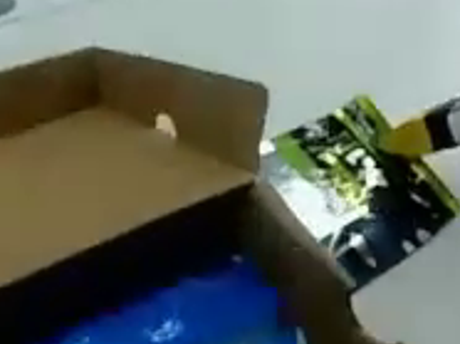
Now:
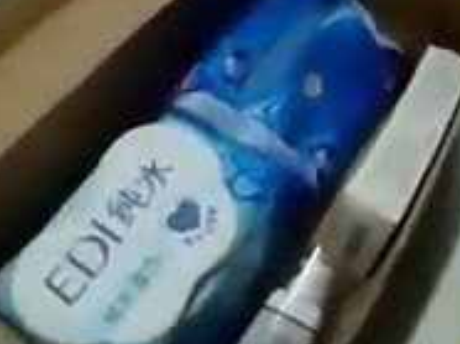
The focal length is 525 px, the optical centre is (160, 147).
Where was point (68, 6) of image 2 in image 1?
out of view
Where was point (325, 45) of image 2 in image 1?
out of view
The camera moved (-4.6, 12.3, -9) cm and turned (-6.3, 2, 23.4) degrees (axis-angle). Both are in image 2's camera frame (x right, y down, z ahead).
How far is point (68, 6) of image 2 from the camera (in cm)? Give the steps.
Same point in image 1: out of view, so can't triangulate
Estimated depth ≈ 39.2 cm
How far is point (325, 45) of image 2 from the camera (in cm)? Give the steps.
Same point in image 1: out of view, so can't triangulate
Estimated depth ≈ 27.6 cm
